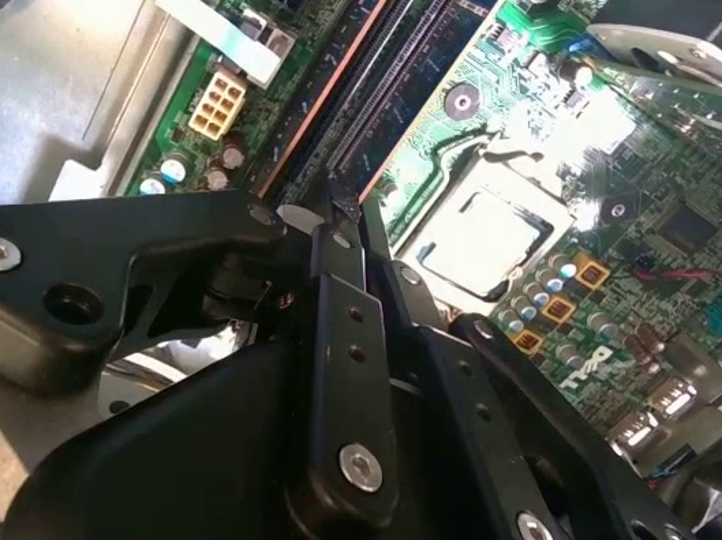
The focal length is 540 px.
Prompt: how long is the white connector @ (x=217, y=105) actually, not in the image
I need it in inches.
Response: 0.8 inches

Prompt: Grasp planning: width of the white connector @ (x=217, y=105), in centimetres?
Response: 1.1 centimetres

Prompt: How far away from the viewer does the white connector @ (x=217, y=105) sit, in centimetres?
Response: 15.9 centimetres

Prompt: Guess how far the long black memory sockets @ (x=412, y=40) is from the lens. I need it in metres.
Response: 0.156 metres

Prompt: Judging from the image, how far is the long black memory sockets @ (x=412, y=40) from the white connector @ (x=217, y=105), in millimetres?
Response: 60 millimetres

